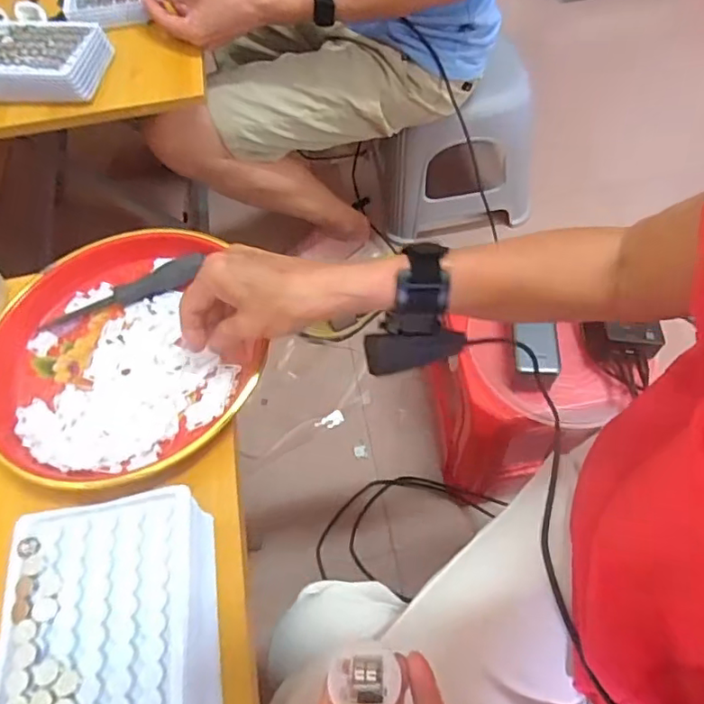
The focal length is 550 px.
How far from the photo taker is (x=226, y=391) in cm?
44.4

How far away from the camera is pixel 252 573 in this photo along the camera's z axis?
33.78 inches

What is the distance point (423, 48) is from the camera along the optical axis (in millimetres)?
722

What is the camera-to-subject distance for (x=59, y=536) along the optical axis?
0.351m

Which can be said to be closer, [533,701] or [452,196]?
[533,701]

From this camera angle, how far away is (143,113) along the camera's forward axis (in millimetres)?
642

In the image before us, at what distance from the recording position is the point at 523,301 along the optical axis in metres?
0.366

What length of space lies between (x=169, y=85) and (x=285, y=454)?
1.899 ft

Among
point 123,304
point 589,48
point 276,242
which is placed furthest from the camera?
point 589,48

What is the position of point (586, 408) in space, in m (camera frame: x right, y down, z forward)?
(0.287, 0.066, 0.642)

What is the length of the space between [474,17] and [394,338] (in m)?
0.554

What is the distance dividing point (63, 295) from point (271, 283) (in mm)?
243

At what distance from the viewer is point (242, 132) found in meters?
0.737

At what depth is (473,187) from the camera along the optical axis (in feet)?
3.270

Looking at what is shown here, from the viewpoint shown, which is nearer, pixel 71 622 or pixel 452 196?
pixel 71 622

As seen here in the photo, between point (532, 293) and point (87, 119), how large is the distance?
1.799 ft

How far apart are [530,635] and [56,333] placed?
43.5 centimetres

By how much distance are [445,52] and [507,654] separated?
2.366 feet

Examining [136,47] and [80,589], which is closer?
[80,589]

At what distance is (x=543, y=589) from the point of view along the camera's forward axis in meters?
0.390

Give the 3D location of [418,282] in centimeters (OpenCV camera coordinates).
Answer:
(4.6, -4.7, 35.4)

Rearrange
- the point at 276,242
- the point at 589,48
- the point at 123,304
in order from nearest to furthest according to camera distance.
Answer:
1. the point at 123,304
2. the point at 276,242
3. the point at 589,48

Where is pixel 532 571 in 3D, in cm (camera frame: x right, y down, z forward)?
(13.3, 15.6, 39.8)
